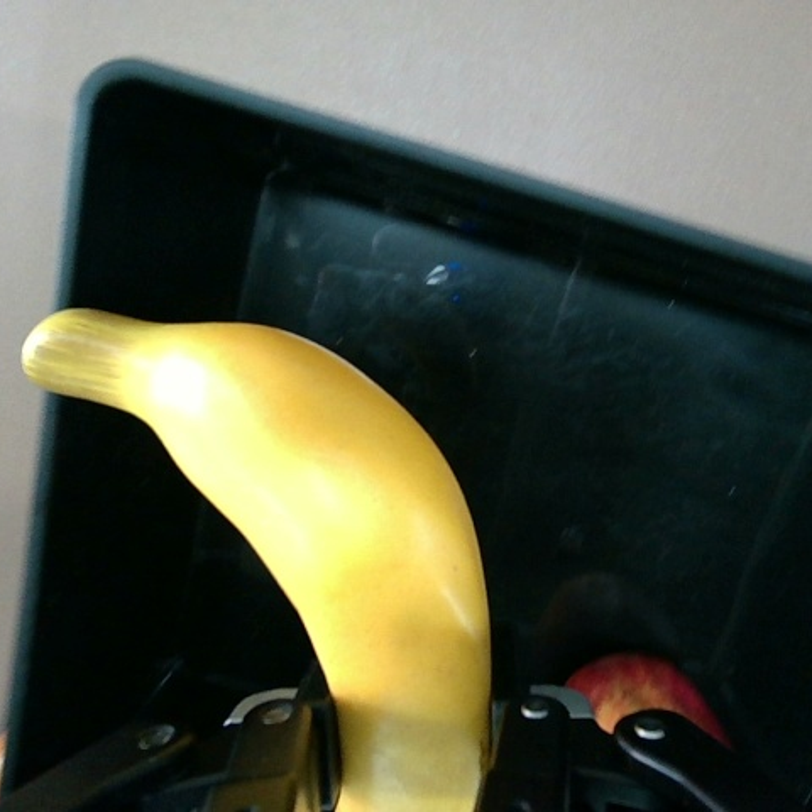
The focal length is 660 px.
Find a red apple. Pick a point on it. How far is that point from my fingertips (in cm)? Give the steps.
Where the fingertips would meet: pixel (424, 661), depth ≈ 16.4 cm
Red apple: pixel (619, 684), depth ≈ 25.1 cm
Ahead = object depth − fingertip depth = 25.1 − 16.4 = 8.7 cm
Right of the fingertips ≈ 7.0 cm
Down from the fingertips ≈ 4.2 cm
Distance = √(ahead² + right² + down²) = √(8.7² + 7.0² + 4.2²) = 11.9 cm
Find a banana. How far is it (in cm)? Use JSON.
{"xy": [315, 464], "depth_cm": 11.1}
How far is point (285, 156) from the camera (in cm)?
21.6
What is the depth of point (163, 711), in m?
0.27
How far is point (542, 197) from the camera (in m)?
0.15
